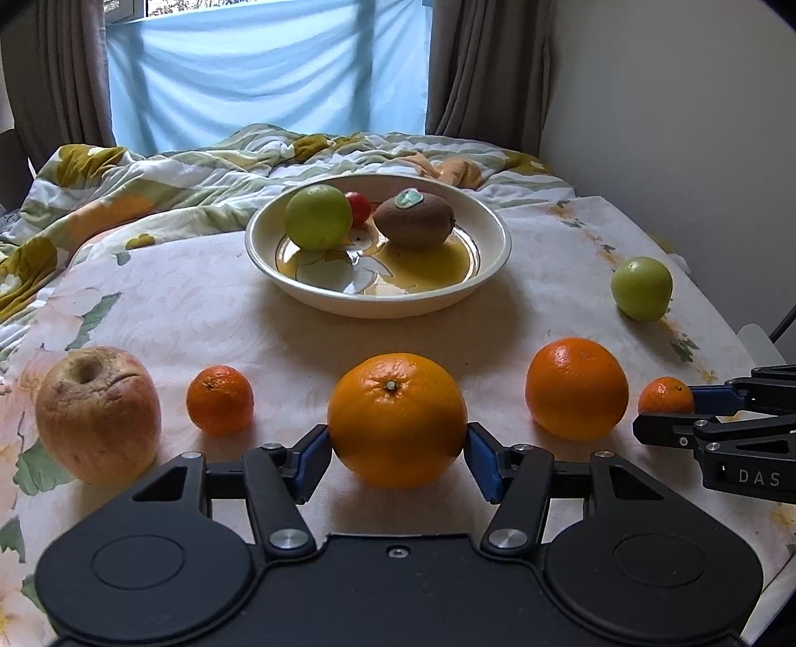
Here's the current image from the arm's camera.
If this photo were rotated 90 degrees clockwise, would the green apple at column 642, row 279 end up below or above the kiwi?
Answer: below
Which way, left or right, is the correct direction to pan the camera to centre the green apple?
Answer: right
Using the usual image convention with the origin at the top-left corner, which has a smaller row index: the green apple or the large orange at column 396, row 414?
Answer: the green apple
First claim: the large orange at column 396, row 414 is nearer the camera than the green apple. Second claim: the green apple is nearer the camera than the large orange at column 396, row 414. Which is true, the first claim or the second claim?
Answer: the first claim
